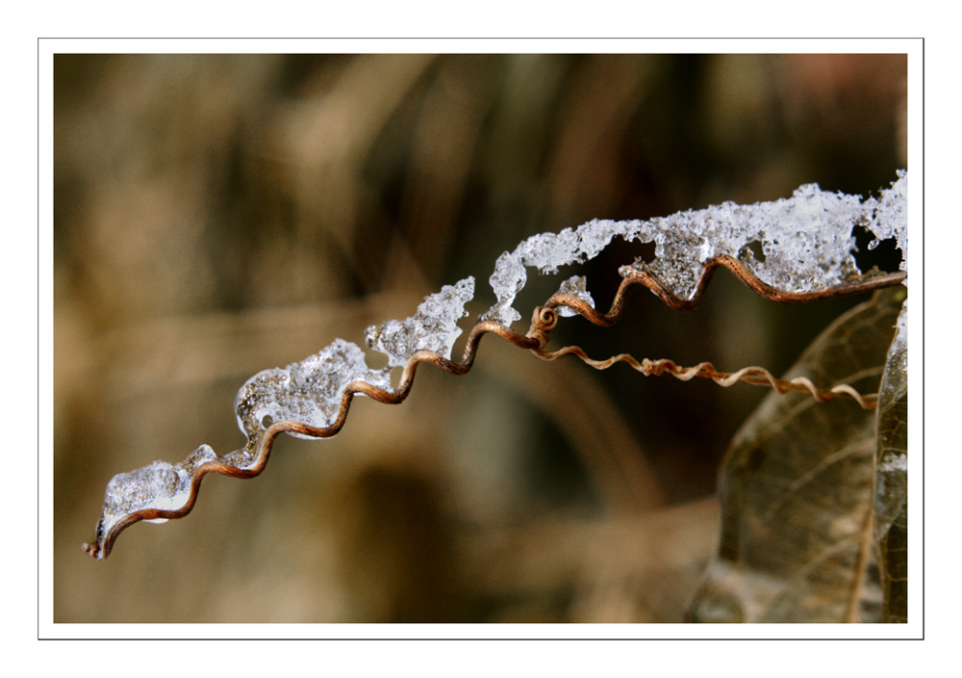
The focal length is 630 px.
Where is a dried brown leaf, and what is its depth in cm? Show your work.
Location: (804, 493)
Edge pixels: (767, 620), (876, 294)
Span in pixels = √((876 − 767)² + (620 − 294)²) = 344 px
Actual span ≈ 4.3 cm
Distance = focal length × actual span / span in pixels = 630 × 4.3 / 344 = 7.9 cm
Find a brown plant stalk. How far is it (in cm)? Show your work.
Location: (533, 343)
Edge pixels: (83, 545), (902, 273)
Span in pixels = √((902 − 83)² + (545 − 273)²) = 863 px
Actual span ≈ 8.4 cm
Distance = focal length × actual span / span in pixels = 630 × 8.4 / 863 = 6.1 cm
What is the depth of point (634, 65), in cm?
8.5
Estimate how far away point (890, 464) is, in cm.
6.5
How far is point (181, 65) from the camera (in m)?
0.087
